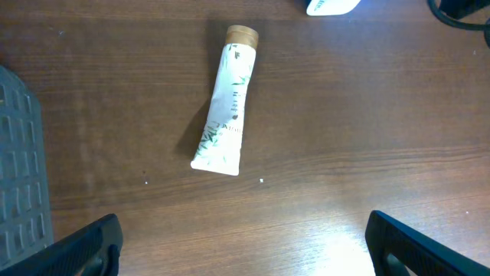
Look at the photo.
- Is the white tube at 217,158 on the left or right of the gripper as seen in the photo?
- left
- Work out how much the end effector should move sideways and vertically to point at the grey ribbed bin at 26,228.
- left by 227 millimeters, down by 124 millimeters
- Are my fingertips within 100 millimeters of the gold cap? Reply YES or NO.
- NO
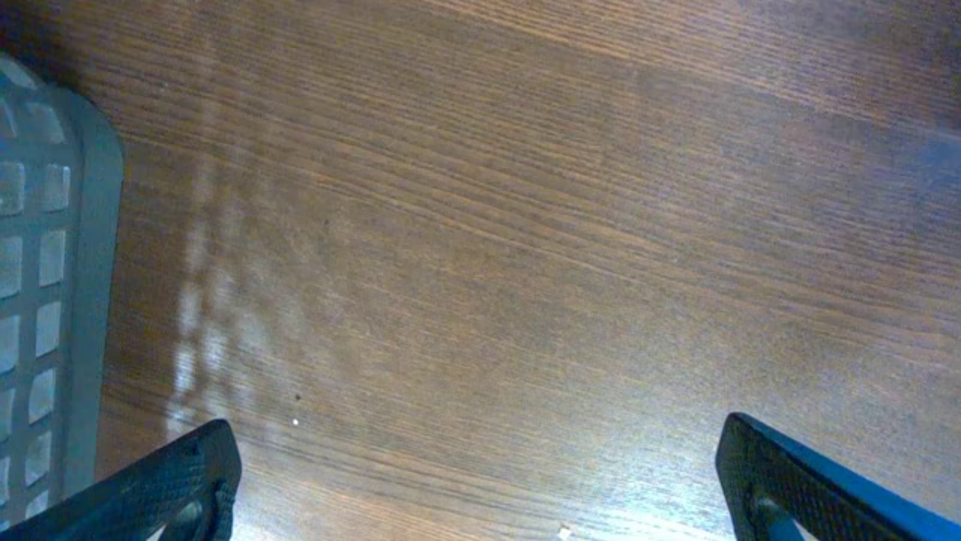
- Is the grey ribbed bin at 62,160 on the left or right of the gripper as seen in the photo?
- left
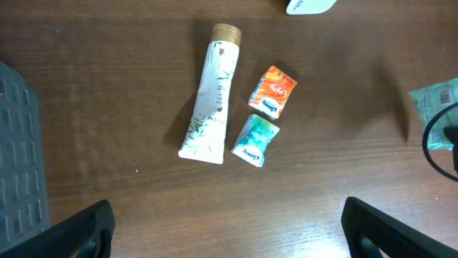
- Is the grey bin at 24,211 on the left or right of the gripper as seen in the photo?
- left
